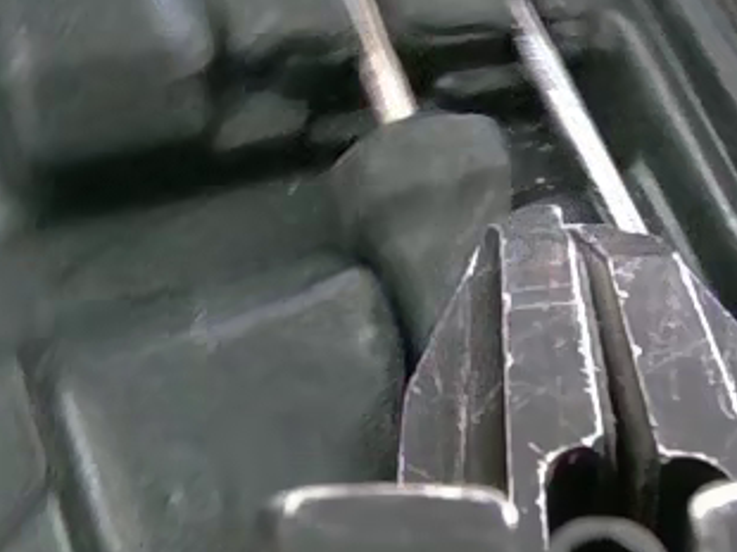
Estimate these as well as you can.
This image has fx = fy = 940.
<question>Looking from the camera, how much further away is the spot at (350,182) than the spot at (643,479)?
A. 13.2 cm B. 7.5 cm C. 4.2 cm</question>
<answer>C. 4.2 cm</answer>
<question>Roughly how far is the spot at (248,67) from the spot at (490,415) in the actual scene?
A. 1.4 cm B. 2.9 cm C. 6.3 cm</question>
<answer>C. 6.3 cm</answer>
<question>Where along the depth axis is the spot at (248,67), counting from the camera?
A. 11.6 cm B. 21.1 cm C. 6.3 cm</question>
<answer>A. 11.6 cm</answer>
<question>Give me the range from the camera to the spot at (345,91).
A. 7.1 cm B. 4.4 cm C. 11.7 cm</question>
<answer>C. 11.7 cm</answer>
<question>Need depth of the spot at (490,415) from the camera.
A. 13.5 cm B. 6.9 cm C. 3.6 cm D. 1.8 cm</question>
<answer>B. 6.9 cm</answer>
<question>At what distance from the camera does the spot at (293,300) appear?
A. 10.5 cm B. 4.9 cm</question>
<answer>A. 10.5 cm</answer>
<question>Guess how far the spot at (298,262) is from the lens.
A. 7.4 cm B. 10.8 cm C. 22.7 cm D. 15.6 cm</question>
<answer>B. 10.8 cm</answer>
